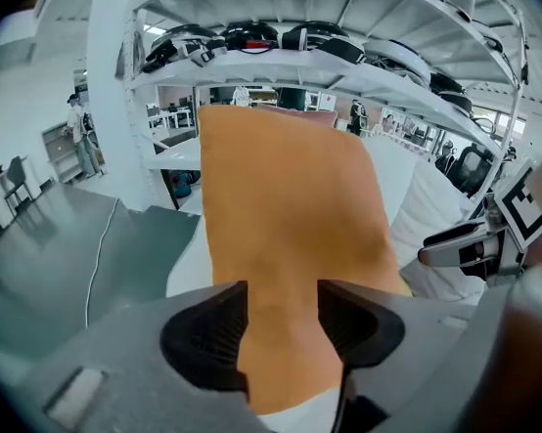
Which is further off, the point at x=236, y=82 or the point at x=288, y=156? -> Comparing the point at x=236, y=82 with the point at x=288, y=156, the object at greater depth is the point at x=236, y=82.
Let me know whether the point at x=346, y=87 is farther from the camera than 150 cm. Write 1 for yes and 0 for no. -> 0
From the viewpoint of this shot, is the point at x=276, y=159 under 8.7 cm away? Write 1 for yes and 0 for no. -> 0
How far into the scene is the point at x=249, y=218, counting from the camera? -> The photo places the point at x=249, y=218 at a depth of 17.8 cm.
